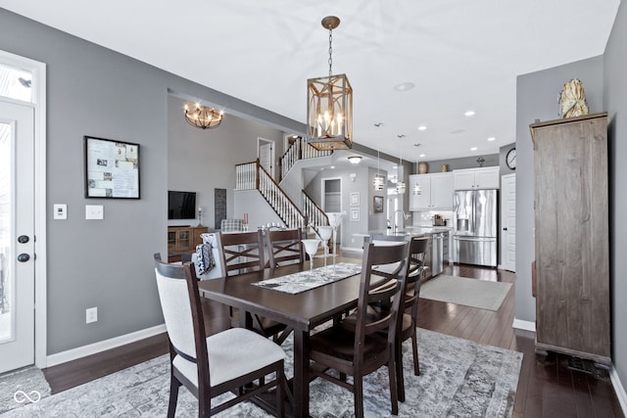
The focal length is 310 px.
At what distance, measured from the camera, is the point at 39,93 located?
2.41 metres

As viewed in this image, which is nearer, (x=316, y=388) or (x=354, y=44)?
(x=316, y=388)

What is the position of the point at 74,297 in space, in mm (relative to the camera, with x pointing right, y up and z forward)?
(-1981, -732, 2590)

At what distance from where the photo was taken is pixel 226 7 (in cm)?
222

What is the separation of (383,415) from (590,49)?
11.4 feet

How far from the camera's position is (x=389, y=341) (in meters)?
1.81

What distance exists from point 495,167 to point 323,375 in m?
6.92

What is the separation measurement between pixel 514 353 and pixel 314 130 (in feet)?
8.33

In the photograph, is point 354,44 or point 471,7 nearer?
point 471,7

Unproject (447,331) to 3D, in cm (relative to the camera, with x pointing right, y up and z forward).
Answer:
(137, -125, 318)

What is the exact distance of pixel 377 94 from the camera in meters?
3.87

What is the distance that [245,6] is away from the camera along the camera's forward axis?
221 centimetres

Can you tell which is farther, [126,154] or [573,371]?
[126,154]

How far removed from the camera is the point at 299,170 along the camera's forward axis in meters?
9.46

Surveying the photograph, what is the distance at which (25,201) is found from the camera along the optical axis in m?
2.37

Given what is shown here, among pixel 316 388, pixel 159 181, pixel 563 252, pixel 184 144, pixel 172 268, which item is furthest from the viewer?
pixel 184 144

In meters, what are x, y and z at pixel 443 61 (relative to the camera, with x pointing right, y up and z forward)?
(1.25, 1.42, 2.99)

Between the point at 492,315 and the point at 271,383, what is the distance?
3116 millimetres

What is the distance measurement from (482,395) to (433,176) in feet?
22.8

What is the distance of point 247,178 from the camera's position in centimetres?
891

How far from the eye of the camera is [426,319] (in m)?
3.53

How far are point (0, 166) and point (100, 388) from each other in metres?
1.76

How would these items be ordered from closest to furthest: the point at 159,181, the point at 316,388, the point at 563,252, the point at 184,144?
the point at 316,388 < the point at 563,252 < the point at 159,181 < the point at 184,144
